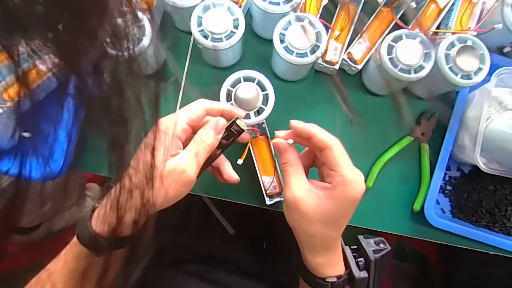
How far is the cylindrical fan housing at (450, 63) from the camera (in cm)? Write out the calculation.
Edges: (472, 35), (425, 99)
Physical span across the line of sight ≈ 9.3 cm
Apparent span = √((472 − 425)² + (99 − 35)²) = 79 px
Focal length ≈ 250 px
Distance = focal length × physical span ÷ apparent span = 250 × 9.3 ÷ 79 = 29.4 cm
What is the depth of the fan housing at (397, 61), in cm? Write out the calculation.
Edges: (425, 36), (370, 91)
Physical span across the line of sight ≈ 9.2 cm
Apparent span = √((425 − 370)² + (91 − 36)²) = 78 px
Distance = focal length × physical span ÷ apparent span = 250 × 9.2 ÷ 78 = 29.5 cm
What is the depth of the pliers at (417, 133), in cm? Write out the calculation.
Edges: (436, 112), (367, 188)
Physical span across the line of sight ≈ 13.0 cm
Apparent span = √((436 − 367)² + (188 − 112)²) = 103 px
Distance = focal length × physical span ÷ apparent span = 250 × 13.0 ÷ 103 = 31.6 cm
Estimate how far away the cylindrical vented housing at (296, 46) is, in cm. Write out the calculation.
Edges: (299, 12), (299, 80)
Physical span across the line of sight ≈ 8.1 cm
Apparent span = 80 − 12 = 68 px
Distance = focal length × physical span ÷ apparent span = 250 × 8.1 ÷ 68 = 29.8 cm
